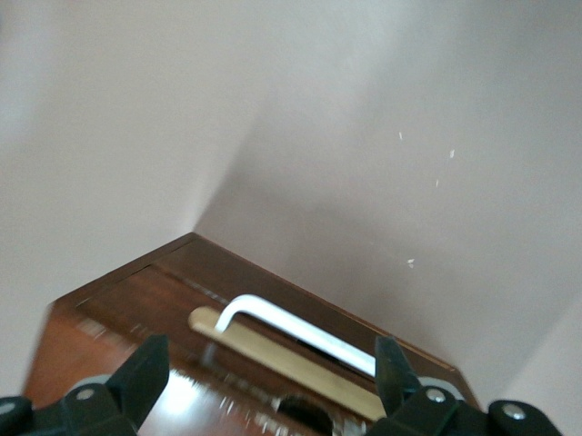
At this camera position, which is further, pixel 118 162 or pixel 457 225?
pixel 118 162

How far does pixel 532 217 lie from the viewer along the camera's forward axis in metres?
0.357

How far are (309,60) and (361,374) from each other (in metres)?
0.299

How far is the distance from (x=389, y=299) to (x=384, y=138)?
0.578ft

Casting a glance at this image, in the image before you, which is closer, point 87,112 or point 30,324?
point 87,112

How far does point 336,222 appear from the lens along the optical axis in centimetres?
38.6

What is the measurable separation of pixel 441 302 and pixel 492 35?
0.272 m

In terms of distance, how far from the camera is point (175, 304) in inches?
10.19

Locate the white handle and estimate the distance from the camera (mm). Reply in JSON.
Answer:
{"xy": [299, 329], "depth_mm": 248}

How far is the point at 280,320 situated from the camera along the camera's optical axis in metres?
0.249

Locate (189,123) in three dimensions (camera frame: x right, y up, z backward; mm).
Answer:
(-115, 109, -386)

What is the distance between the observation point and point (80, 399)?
101 mm

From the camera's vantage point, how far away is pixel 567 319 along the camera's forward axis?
1.219ft

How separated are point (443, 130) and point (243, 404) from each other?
307 mm

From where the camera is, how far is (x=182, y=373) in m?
0.204

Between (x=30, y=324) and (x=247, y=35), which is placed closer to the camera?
(x=247, y=35)

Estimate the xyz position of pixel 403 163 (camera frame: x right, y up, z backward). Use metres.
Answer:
(0.113, 0.061, -0.365)

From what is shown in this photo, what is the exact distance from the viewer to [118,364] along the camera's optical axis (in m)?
0.203
